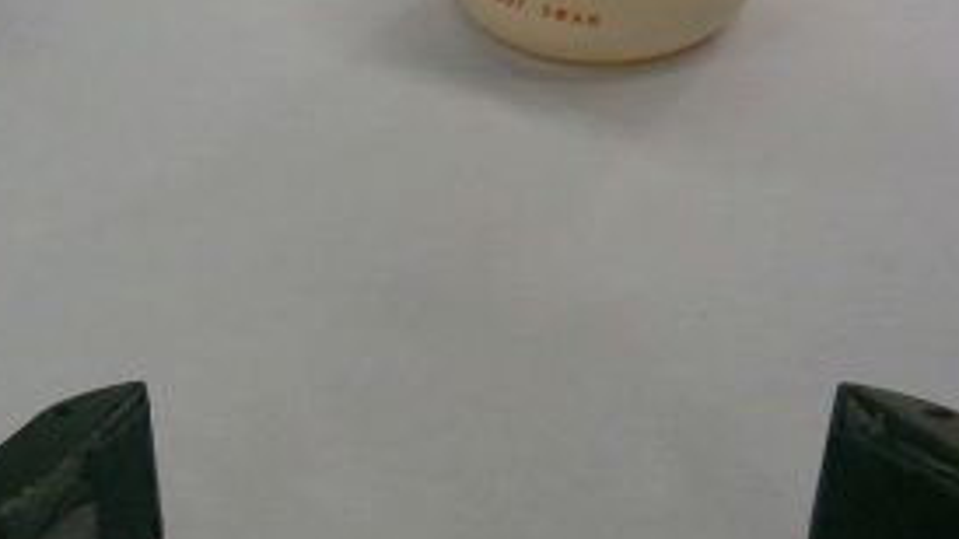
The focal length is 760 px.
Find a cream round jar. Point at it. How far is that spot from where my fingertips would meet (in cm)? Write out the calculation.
Where the fingertips would meet: pixel (471, 442), depth ~ 11.2 cm
Cream round jar: pixel (579, 12), depth ~ 22.6 cm
Forward = object depth - fingertip depth = 22.6 - 11.2 = 11.4 cm
Right of the fingertips ~ 4.2 cm
Down from the fingertips ~ -12.0 cm
Straight-line distance = sqrt(forward**2 + right**2 + down**2) = sqrt(11.4**2 + 4.2**2 + (-12.0)**2) = 17.1 cm
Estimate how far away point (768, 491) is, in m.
0.154
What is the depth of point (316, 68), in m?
0.254
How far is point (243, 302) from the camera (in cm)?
19.3
